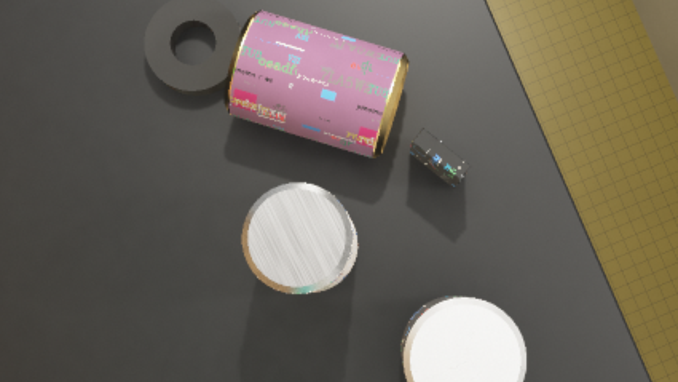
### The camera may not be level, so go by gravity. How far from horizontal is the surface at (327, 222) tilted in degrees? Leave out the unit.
0

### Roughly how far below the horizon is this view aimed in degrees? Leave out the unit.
84

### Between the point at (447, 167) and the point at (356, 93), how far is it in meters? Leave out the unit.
0.076

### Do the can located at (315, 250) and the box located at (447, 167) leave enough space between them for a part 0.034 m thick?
Yes.

